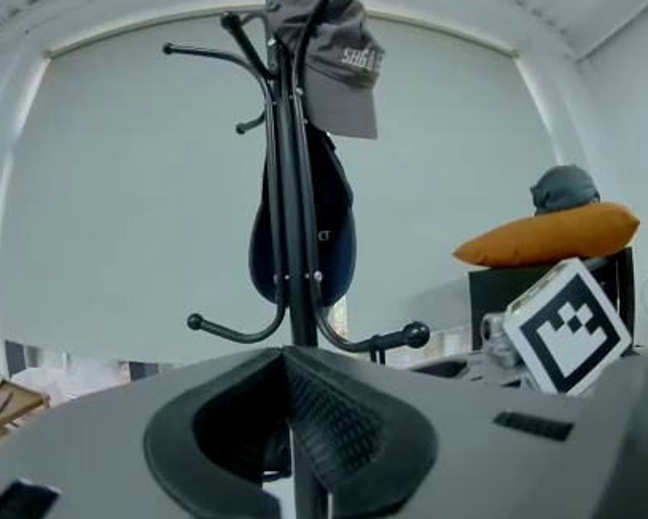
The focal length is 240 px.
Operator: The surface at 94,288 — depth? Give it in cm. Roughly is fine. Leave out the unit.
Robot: 69
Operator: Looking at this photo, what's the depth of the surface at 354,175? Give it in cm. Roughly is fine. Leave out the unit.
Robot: 96
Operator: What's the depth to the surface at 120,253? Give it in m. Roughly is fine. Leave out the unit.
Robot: 0.72
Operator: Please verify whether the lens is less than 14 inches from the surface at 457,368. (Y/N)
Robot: Y
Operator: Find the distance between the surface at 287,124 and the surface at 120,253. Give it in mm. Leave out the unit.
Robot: 873
